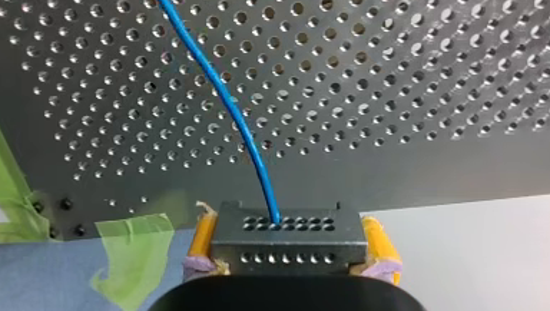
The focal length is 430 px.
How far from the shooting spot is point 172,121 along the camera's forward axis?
13.86 inches

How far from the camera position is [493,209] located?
0.366 metres

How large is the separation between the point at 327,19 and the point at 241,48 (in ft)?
0.212

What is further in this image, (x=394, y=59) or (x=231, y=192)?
(x=231, y=192)

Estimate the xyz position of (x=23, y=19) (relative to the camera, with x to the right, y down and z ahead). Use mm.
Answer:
(-182, -98, 319)

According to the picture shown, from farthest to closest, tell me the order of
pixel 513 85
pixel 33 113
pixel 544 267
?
pixel 544 267 > pixel 33 113 > pixel 513 85

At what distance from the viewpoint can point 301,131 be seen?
1.137ft

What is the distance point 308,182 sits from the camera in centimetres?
36.7

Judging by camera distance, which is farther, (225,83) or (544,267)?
(544,267)

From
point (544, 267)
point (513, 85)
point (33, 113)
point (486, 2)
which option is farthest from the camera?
point (544, 267)

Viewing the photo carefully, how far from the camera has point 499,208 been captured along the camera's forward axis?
1.198 feet

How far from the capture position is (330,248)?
0.362 feet

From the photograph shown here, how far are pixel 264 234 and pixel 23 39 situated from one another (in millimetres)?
300

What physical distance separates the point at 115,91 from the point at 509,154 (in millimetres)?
313

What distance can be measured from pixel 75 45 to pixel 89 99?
43mm

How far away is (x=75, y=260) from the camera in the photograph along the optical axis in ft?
1.432

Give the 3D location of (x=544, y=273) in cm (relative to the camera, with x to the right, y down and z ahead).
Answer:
(25.1, 10.9, 39.5)

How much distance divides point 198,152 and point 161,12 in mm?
114

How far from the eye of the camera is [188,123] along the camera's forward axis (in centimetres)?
34.8

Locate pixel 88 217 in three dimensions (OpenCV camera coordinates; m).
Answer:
(-0.173, 0.057, 0.404)

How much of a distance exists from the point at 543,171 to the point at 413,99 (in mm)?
127

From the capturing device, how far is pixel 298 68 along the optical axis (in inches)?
12.57

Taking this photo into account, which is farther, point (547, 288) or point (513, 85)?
point (547, 288)
